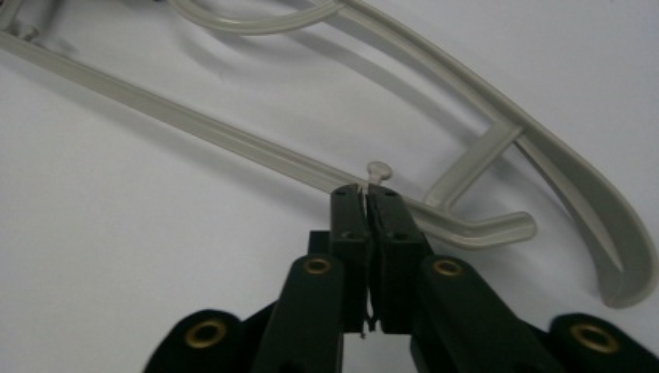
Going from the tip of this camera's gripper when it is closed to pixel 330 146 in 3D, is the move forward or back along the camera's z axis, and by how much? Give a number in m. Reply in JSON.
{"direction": "forward", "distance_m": 0.055}

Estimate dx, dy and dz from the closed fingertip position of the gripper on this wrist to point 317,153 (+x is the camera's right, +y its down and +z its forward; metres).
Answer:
(-0.014, -0.023, 0.054)

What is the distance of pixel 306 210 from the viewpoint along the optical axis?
15.5cm

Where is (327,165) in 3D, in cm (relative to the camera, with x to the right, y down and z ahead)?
(-0.1, -1.0, 15.6)

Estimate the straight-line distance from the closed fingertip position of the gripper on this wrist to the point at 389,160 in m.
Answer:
0.056

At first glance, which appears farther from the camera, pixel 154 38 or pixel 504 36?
pixel 154 38

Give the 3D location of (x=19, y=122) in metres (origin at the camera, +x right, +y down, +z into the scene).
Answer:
(-0.184, -0.038, 0.200)

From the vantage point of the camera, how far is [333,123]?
17.3 centimetres

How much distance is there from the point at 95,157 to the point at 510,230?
0.204 metres

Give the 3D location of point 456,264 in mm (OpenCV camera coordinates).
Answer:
(26, 16, 70)

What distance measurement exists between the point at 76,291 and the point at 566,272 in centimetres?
21.0

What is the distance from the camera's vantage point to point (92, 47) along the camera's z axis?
0.218 metres

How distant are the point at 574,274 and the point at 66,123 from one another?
26.5 centimetres

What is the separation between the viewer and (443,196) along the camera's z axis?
0.133m

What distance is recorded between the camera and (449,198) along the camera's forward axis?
5.22 inches

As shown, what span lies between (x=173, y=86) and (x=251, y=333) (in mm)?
178

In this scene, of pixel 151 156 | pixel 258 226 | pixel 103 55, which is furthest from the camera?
pixel 103 55

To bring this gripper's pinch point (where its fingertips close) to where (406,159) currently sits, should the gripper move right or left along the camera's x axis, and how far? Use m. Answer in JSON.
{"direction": "right", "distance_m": 0.028}

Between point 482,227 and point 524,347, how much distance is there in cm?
7.9

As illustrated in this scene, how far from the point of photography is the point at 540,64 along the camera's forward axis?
0.563 ft

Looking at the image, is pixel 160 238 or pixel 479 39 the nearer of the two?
pixel 160 238

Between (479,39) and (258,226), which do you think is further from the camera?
(479,39)

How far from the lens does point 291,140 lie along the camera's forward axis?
0.172 metres

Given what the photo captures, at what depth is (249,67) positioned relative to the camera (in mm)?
194

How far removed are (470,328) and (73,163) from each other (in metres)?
0.210

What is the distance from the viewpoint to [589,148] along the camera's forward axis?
0.151 m

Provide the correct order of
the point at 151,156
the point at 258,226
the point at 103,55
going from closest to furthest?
the point at 258,226 < the point at 151,156 < the point at 103,55
